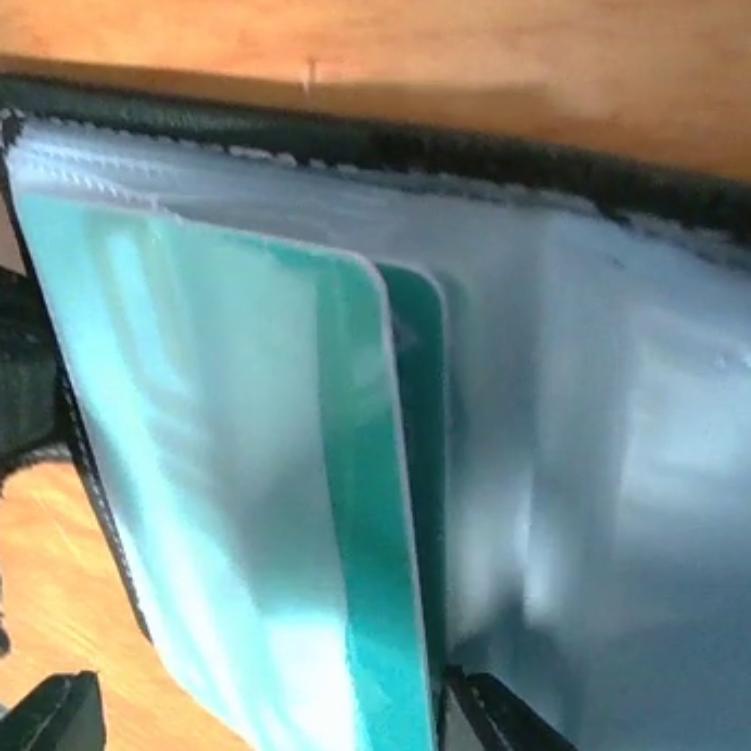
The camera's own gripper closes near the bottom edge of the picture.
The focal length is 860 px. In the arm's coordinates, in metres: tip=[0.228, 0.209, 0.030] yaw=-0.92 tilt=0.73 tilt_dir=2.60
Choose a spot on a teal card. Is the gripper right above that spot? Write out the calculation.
Teal card: at (228, 465)
Where the gripper would land: (333, 649)
Error right in the picture ~ -0.016 m
Error up in the picture ~ 0.021 m
Picture right, in the arm's axes = (cos(yaw), sin(yaw)) = (cos(-0.92), sin(-0.92)) = (0.606, -0.796)
Picture up, in the arm's axes = (-sin(yaw), cos(yaw)) = (0.796, 0.606)
Move = error right * picture right + error up * picture up = -0.016 * (0.606, -0.796) + 0.021 * (0.796, 0.606) = (0.007, 0.025) m
Target = tip + move = (0.228, 0.209) + (0.007, 0.025) = (0.235, 0.234) m
Length of the move = sqrt(0.007**2 + 0.025**2) = 0.026 m
Lined up (within 0.02 m)? 0.026 >= 0.02, so no
